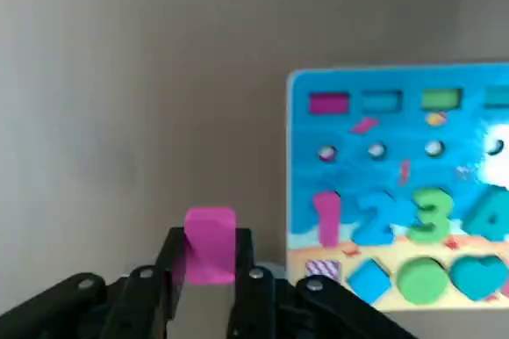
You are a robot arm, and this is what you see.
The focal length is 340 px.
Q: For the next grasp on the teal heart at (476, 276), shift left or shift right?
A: Right.
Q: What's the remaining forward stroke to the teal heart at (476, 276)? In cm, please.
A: Around 8.0 centimeters.
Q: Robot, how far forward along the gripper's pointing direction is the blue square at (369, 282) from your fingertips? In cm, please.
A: Around 8.1 centimeters.
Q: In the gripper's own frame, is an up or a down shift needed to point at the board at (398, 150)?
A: Up.
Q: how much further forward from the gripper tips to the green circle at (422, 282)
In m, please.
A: Around 0.081 meters.
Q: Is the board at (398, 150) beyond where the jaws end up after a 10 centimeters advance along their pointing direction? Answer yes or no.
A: No.
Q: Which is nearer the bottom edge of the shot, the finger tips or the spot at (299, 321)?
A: The spot at (299, 321).
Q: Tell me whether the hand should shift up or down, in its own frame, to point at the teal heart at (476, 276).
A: Down.
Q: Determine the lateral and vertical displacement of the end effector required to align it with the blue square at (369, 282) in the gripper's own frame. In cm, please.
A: Right: 10.7 centimeters, then down: 6.5 centimeters.
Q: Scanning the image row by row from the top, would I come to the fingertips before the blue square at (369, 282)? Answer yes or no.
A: Yes.
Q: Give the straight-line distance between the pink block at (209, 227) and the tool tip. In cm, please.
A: Around 1.4 centimeters.
